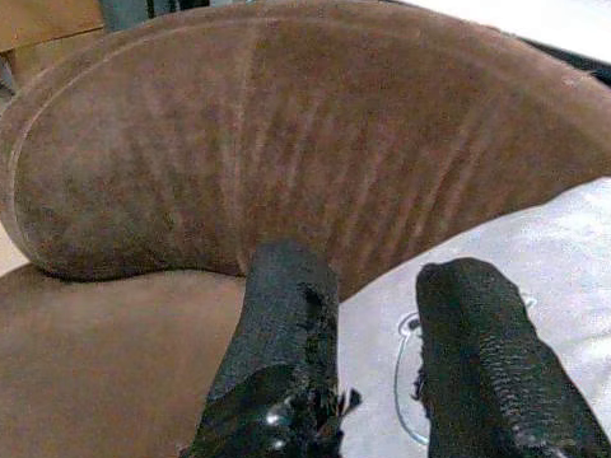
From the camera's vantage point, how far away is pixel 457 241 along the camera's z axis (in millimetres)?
353

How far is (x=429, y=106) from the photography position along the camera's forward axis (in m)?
0.515

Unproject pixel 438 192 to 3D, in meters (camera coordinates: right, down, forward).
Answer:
(0.131, -0.035, 0.500)

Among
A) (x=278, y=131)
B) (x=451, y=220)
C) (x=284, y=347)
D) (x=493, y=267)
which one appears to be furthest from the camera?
(x=278, y=131)

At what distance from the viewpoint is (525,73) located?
1.590 ft

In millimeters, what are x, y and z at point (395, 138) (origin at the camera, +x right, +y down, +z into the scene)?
(94, -94, 532)

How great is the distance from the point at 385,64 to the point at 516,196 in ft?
0.676

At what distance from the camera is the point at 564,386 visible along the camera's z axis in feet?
0.214

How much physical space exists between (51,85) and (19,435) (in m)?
0.383

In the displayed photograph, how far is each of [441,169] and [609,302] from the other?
27.0cm

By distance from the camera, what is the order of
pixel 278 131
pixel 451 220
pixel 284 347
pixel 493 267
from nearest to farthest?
pixel 284 347
pixel 493 267
pixel 451 220
pixel 278 131

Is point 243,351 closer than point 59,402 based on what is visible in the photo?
Yes

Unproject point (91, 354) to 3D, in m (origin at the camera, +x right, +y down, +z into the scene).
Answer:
(-0.242, 0.143, 0.605)

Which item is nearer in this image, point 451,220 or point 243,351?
point 243,351

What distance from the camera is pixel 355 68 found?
22.21 inches

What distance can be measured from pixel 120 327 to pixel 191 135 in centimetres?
24.8

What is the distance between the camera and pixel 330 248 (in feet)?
1.939

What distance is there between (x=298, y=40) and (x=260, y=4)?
0.087 metres

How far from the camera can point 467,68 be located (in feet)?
1.663

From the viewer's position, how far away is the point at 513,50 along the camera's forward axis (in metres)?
0.505

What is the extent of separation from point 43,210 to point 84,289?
4.77 inches

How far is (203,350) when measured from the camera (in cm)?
62.1
